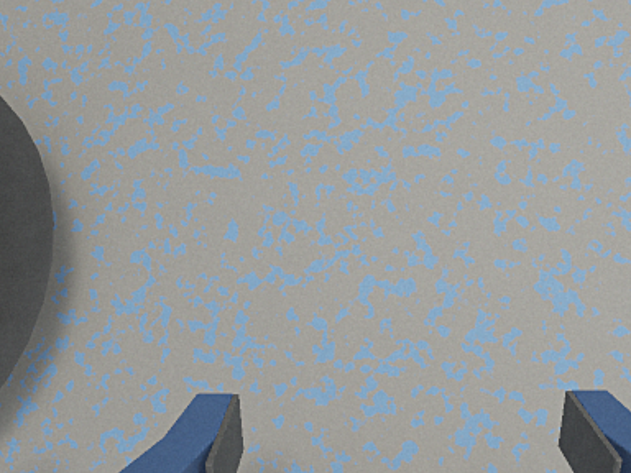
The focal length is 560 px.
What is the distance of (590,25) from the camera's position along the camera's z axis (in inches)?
9.11

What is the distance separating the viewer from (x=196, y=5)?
0.904ft

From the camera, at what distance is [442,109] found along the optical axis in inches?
9.28

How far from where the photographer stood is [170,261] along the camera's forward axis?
0.244 m

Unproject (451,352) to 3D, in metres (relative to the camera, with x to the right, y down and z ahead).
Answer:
(0.053, 0.045, 0.208)

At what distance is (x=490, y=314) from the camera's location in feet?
0.686

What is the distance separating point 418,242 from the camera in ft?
0.731

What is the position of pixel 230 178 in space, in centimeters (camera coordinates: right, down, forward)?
(-3.6, -2.4, 24.8)

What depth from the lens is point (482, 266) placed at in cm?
21.5

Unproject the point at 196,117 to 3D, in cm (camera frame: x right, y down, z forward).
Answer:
(-5.2, -5.2, 26.0)

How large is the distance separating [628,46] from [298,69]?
5.41 inches

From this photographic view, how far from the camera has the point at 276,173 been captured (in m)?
0.244

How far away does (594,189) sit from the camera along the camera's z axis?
0.213m
